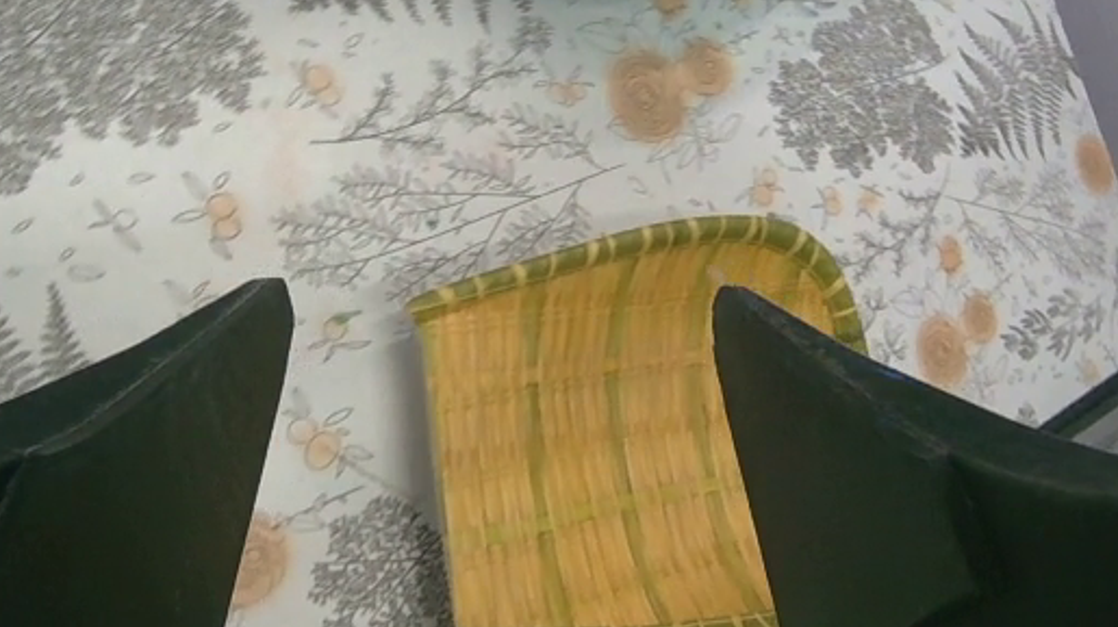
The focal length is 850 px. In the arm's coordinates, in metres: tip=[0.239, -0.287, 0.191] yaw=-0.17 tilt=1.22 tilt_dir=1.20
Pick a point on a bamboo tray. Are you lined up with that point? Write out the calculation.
Bamboo tray: pixel (602, 552)
Going straight down, the gripper lands at: (260, 377)
Error right in the picture ≈ 0.127 m
Error up in the picture ≈ -0.059 m
Picture right, in the arm's axes = (cos(yaw), sin(yaw)) = (cos(-0.17), sin(-0.17)) = (0.986, -0.169)
Picture up, in the arm's axes = (-sin(yaw), cos(yaw)) = (0.169, 0.986)
Move = error right * picture right + error up * picture up = 0.127 * (0.986, -0.169) + (-0.059) * (0.169, 0.986) = (0.115, -0.080) m
Target = tip + move = (0.239, -0.287) + (0.115, -0.080) = (0.354, -0.367) m
Length of the move = sqrt(0.115^2 + (-0.080)^2) = 0.140 m
Lined up (within 0.02 m)? 0.140 >= 0.02, so no
